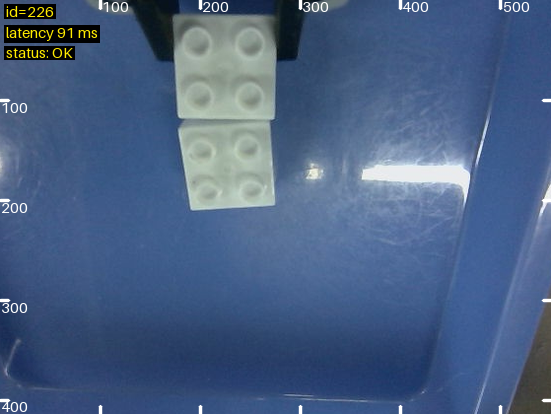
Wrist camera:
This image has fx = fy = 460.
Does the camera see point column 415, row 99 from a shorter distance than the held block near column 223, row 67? no
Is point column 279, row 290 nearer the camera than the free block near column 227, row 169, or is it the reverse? the free block near column 227, row 169
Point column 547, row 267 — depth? around 17.0 centimeters
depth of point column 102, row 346 around 22.6 centimeters
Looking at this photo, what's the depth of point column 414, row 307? around 21.7 centimeters
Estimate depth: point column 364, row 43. around 16.5 centimeters
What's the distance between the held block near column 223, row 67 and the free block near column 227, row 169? around 3.7 centimeters
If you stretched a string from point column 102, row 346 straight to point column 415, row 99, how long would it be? around 18.5 centimeters
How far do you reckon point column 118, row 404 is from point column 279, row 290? around 10.8 centimeters
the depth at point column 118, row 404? around 23.6 centimeters
